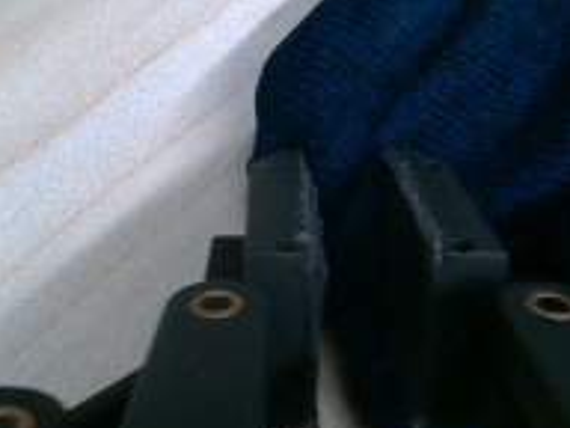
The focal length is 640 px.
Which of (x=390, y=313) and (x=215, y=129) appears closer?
(x=390, y=313)

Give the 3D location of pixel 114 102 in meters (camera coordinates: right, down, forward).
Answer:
(-0.031, -0.020, 0.116)

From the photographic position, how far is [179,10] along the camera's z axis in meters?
0.122

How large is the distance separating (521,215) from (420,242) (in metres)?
0.027

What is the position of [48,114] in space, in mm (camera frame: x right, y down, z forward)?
(-42, -18, 113)

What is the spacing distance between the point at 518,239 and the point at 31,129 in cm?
8.3

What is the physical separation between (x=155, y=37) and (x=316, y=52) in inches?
1.64

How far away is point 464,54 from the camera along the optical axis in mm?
97

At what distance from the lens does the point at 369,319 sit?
94 mm

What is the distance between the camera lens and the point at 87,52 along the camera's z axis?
0.383 ft

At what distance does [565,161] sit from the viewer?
3.66 inches

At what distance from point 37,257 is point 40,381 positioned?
2.0cm

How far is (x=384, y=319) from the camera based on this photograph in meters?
0.092

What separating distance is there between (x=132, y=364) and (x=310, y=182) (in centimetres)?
4.4

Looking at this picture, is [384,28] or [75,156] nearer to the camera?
[384,28]

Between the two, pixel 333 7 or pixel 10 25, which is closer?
pixel 333 7

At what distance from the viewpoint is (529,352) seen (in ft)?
0.204

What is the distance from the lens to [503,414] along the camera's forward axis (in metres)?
0.071

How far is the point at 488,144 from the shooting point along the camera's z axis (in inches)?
3.83

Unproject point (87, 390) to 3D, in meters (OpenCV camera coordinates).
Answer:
(-0.031, 0.028, 0.104)

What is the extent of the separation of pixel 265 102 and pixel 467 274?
0.150 feet
